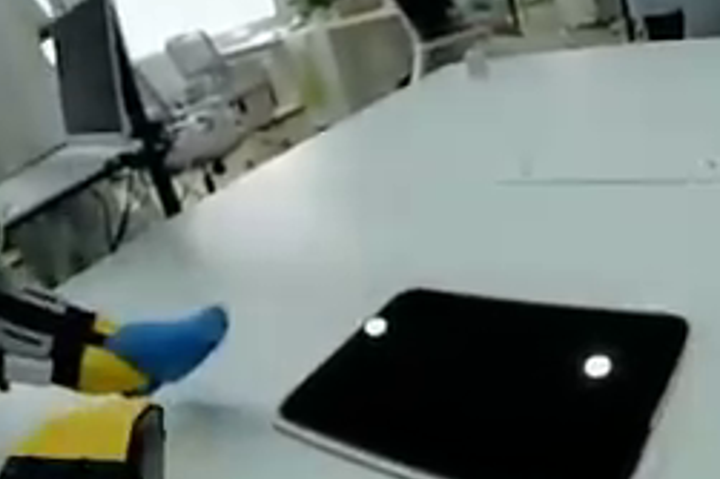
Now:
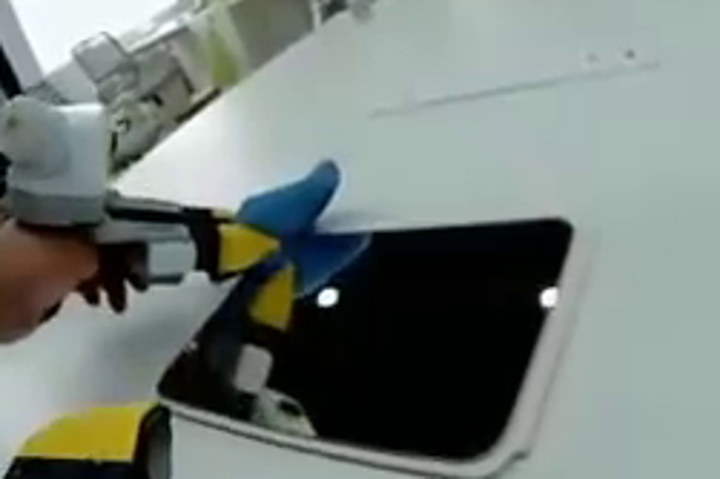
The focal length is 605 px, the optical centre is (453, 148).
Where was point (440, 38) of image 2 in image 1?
[556, 112]
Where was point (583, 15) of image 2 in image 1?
[697, 115]
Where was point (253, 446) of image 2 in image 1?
[374, 474]
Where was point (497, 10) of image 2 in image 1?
[609, 95]
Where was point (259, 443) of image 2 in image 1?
[380, 472]
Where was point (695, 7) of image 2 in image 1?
out of view
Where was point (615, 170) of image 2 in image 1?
out of view
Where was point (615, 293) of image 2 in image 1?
[717, 386]
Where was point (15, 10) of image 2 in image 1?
out of view
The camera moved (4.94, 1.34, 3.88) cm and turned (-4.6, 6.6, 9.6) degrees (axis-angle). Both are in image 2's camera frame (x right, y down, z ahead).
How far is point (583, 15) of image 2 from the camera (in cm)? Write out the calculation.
Same point in image 1: (697, 115)
Lens distortion: too large to triangulate
Depth ~ 66.3 cm
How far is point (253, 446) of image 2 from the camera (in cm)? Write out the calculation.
Same point in image 1: (374, 474)
Lens distortion: too large to triangulate
Depth ~ 25.7 cm
